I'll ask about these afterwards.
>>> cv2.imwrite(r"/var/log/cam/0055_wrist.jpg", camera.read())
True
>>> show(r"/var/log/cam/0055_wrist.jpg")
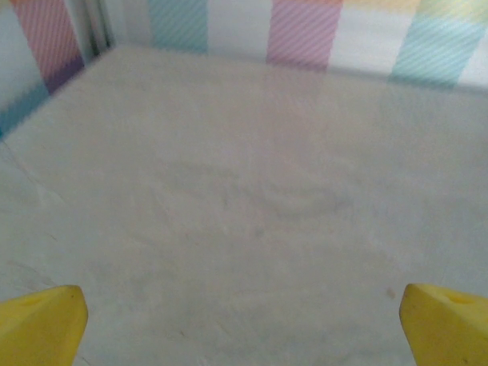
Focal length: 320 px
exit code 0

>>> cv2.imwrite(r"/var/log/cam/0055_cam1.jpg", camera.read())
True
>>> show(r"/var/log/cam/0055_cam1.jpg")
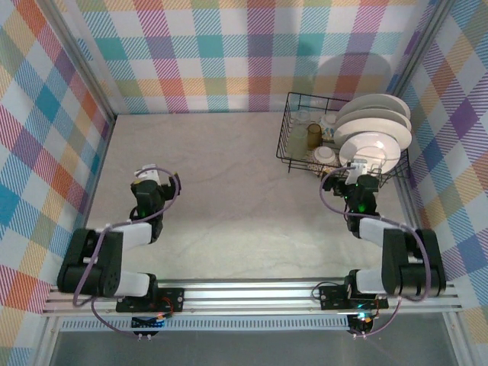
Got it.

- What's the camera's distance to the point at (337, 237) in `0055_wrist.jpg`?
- 23.9 centimeters
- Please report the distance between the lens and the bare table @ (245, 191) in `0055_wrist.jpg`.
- 26.7 centimeters
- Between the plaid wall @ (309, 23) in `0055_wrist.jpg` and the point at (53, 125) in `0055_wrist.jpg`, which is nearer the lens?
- The point at (53, 125) in `0055_wrist.jpg`
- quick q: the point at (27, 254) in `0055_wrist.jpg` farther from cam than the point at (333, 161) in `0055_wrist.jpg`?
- No
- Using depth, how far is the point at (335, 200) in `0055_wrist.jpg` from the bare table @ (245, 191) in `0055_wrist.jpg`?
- 7.7 centimeters
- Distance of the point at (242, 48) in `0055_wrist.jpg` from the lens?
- 45.2 centimeters
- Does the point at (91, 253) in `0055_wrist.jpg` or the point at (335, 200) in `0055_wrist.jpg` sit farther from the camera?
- The point at (335, 200) in `0055_wrist.jpg`
